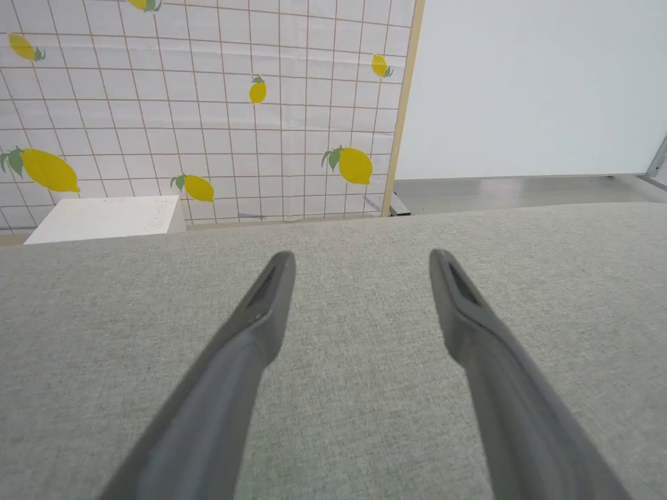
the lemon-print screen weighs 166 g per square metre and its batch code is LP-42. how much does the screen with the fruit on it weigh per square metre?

166 g per square metre

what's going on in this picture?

a gripper with two dark fingers is over a bare grey surface, with a lemon-print grid screen, a white box and a plain white panel behind it.

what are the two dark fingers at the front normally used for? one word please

gripping

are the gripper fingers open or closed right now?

they're open.

Is the white panel at <552, 84> farther from the camera than the lemon-print screen at <149, 104>, or is it the other way around? Tell me briefly.

That would be the white panel.

